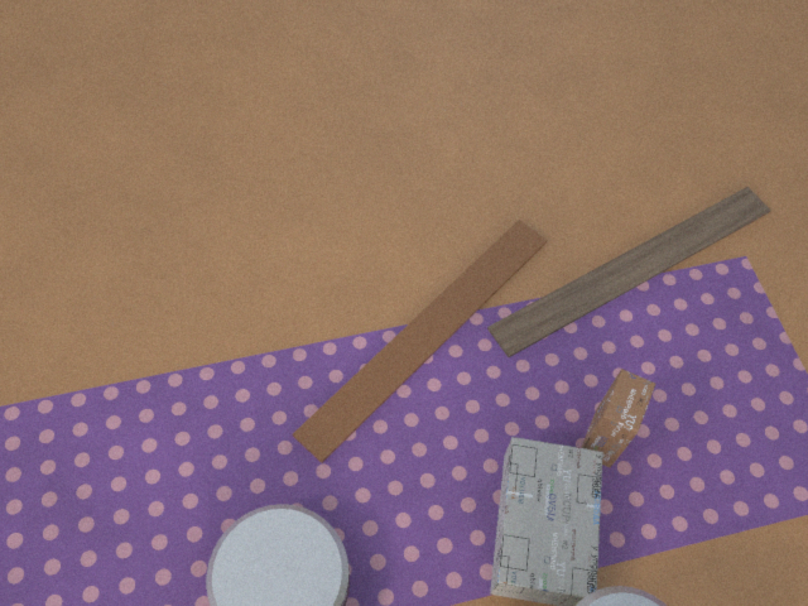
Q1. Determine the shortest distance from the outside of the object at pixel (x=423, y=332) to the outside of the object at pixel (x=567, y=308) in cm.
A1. ~1.5 cm

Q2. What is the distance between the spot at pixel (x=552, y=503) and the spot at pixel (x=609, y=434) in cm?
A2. ~5.7 cm

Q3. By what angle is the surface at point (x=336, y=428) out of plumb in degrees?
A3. ~90°

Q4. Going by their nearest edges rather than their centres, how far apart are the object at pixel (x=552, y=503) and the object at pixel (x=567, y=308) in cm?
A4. ~7.5 cm

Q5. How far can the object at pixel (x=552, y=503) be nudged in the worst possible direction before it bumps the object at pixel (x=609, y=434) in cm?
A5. ~0.7 cm

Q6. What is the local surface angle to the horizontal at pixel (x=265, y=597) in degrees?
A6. ~0°

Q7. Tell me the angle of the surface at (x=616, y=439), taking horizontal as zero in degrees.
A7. ~90°

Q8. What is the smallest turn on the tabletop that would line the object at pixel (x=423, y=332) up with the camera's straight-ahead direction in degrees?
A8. ~39°

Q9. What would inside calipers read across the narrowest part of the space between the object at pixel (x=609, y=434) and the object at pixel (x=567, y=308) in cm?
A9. ~6.5 cm

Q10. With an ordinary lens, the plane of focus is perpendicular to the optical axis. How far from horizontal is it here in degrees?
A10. ~29°

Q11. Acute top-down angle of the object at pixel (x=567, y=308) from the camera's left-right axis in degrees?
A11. ~31°

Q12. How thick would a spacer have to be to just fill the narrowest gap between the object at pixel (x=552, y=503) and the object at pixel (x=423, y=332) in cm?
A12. ~8.7 cm

